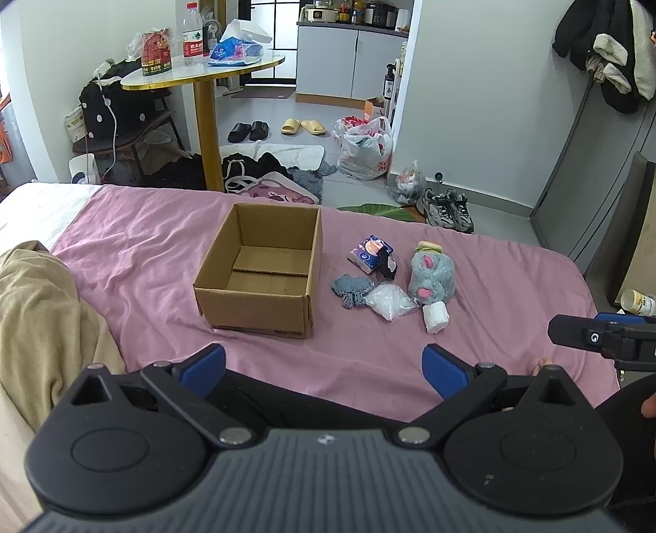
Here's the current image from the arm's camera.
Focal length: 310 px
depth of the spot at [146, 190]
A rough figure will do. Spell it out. Sixty-four centimetres.
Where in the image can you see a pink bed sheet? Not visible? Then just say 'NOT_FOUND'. [135, 246]
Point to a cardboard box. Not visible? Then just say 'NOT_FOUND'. [263, 271]
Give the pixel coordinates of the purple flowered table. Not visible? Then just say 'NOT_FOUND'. NOT_FOUND
